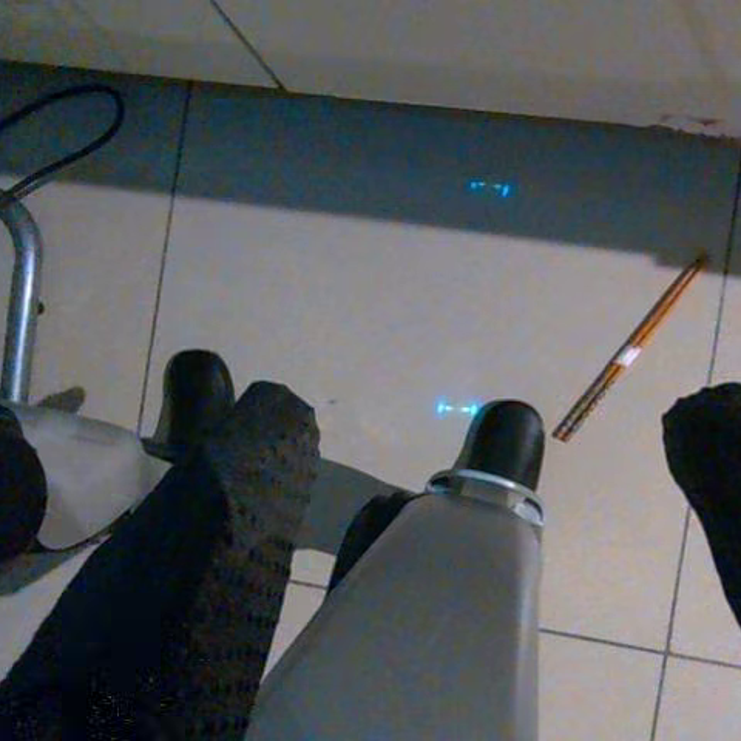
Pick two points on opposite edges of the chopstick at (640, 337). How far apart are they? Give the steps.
True size ~ 22.5 cm
Edge pixels: (558, 439), (706, 256)
Apparent size = sqrt((706 - 558)**2 + (439 - 256)**2) = 235 px
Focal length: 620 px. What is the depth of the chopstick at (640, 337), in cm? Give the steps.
Depth = focal length * true size / apparent size = 620 * 22.5 / 235 = 59.4 cm
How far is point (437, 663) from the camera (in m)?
0.148
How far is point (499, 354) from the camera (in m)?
0.614
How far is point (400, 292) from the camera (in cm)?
62.9
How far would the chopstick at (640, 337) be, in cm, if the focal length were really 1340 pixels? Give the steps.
Depth = focal length * true size / apparent size = 1340 * 22.5 / 235 = 128.3 cm
